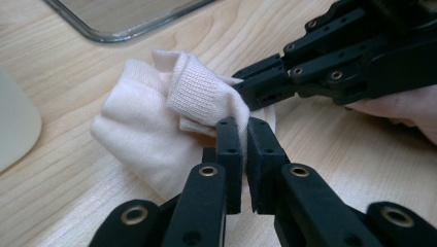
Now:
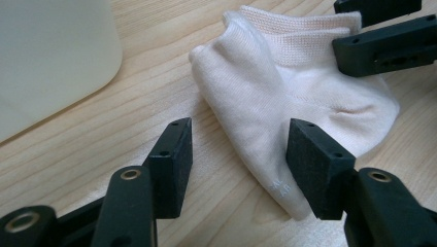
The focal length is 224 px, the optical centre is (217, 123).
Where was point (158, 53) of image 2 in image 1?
[79, 112]
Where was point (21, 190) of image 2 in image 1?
out of view
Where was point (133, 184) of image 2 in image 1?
on the gripper
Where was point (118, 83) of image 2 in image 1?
[40, 149]
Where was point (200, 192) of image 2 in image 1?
hidden
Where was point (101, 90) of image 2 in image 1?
[23, 158]
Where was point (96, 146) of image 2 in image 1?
[18, 216]
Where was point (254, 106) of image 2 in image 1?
[159, 154]
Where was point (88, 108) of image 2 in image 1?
[9, 179]
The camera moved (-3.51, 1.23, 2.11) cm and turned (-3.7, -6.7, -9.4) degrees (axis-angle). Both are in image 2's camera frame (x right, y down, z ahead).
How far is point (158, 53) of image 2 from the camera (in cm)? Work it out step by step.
In image 1: (79, 112)
Lens distortion: small
Without the rotation = (79, 112) rotated by (3.7, 6.7, 9.4) degrees = (116, 79)
Disparity in x = 116 - 158 = -42 px
Pixels from centre = 116 - 217 = -101 px
Depth = (focal length * move right - pixels from centre * move ahead) / disparity = (224 * (-3.51) - (-101) * 2.11) / (-42) = (-786.24 - (-213.11)) / (-42) = -573.13 / (-42) = 13.6 cm
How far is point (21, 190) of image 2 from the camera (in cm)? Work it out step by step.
In image 1: out of view, so can't triangulate
Depth by eye ~ 9.1 cm
